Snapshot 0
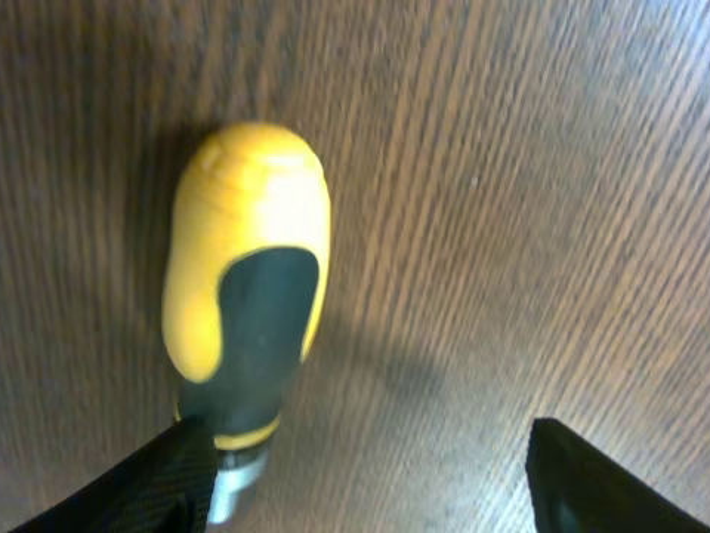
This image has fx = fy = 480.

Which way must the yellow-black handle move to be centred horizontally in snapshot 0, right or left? right
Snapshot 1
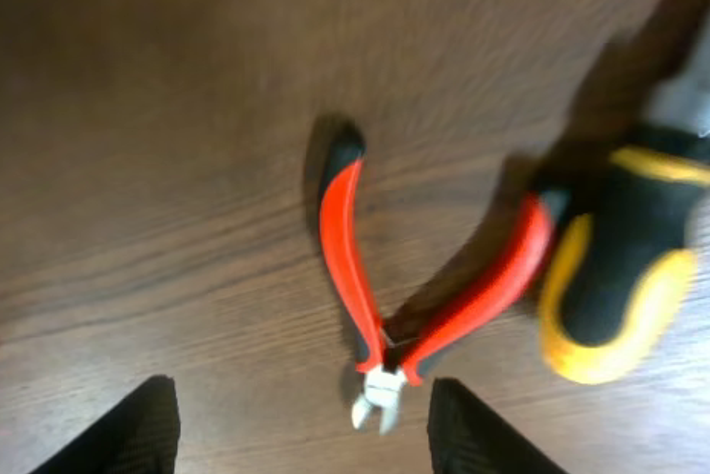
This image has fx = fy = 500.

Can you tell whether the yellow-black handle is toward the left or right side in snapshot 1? right
